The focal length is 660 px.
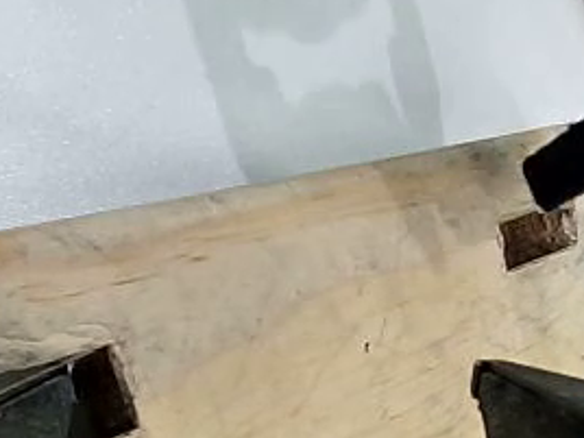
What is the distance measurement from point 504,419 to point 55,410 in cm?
6.3

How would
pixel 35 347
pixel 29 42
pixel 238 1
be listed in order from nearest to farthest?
pixel 35 347 < pixel 29 42 < pixel 238 1

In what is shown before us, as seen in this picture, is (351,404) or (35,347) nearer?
(35,347)

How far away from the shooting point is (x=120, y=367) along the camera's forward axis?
104 mm

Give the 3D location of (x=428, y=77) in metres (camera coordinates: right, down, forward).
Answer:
(0.037, -0.037, 0.191)

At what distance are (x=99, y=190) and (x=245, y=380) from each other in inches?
1.70

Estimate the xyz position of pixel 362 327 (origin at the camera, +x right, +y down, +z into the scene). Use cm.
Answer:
(1.5, 2.3, 13.8)

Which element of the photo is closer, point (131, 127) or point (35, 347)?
point (35, 347)

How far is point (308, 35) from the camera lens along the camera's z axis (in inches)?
6.51

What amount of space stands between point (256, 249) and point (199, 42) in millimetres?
47

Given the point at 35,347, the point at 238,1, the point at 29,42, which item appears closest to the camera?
the point at 35,347

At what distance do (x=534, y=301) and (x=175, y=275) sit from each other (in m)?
0.112

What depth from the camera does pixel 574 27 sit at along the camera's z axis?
0.250 m

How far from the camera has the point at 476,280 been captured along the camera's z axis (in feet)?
0.547

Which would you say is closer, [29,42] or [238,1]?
[29,42]

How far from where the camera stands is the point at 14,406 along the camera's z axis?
0.076 m

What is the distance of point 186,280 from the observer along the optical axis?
0.114m

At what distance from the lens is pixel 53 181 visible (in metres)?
0.116

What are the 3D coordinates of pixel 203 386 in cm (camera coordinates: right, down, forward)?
(-1.5, 2.9, 11.2)

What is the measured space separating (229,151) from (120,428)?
6.3 centimetres

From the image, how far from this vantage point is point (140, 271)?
0.110 m

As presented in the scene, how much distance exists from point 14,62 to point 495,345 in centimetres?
12.5

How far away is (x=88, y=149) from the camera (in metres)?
0.122
